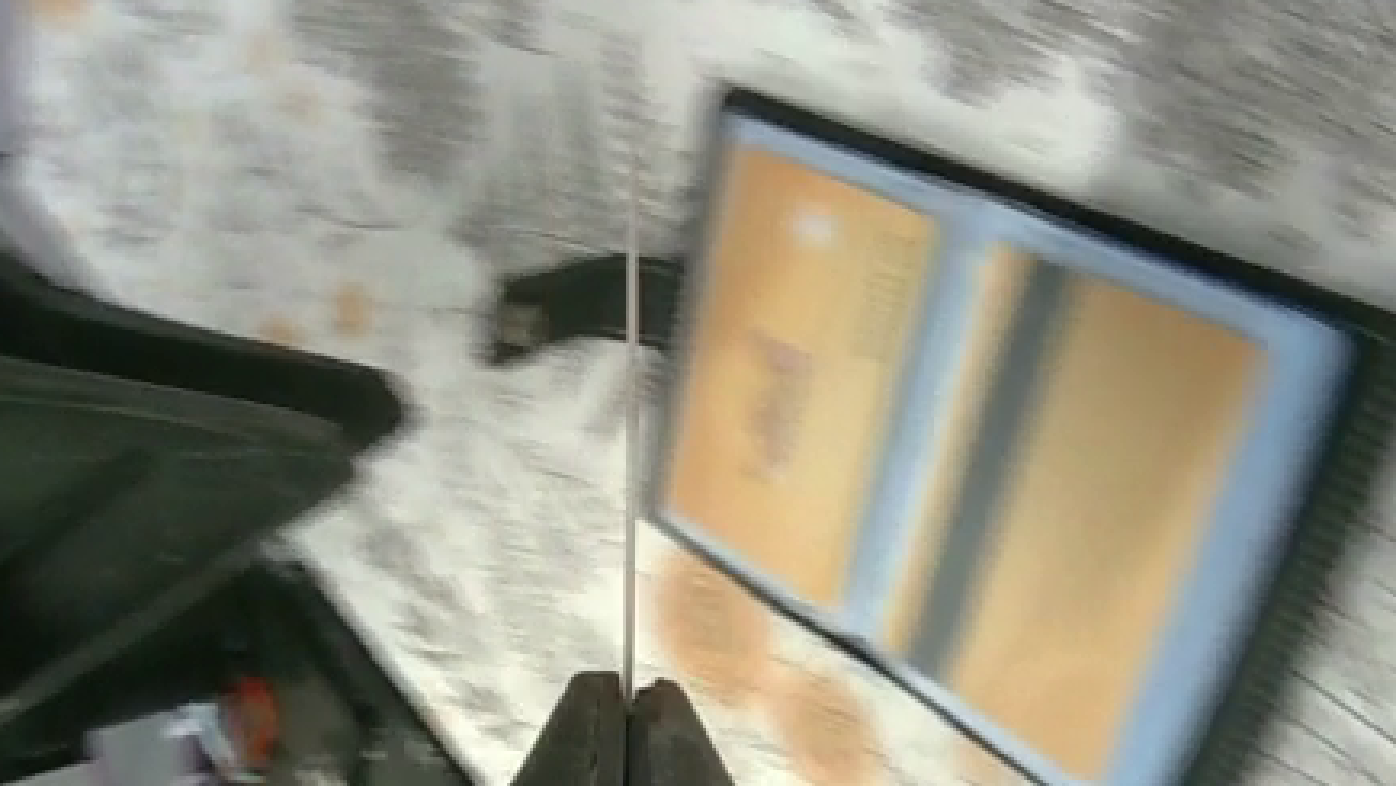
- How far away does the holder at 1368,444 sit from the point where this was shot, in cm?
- 20.7 centimeters
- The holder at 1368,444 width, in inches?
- 3.9 inches
